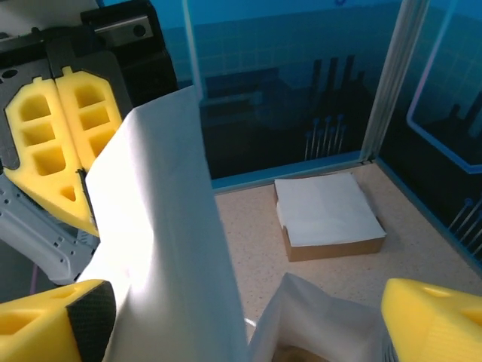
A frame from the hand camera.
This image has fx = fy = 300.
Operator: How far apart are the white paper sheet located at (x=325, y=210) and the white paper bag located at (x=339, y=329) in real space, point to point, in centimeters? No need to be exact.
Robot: As the crow flies, the white paper sheet located at (x=325, y=210) to the white paper bag located at (x=339, y=329) is 34 cm.
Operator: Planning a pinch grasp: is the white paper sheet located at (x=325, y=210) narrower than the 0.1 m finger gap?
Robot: no
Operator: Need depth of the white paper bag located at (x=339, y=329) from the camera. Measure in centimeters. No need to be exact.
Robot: Seen from the camera, the white paper bag located at (x=339, y=329) lies at a depth of 36 cm.
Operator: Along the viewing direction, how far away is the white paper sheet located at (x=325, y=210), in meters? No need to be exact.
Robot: The white paper sheet located at (x=325, y=210) sits 0.67 m from the camera.
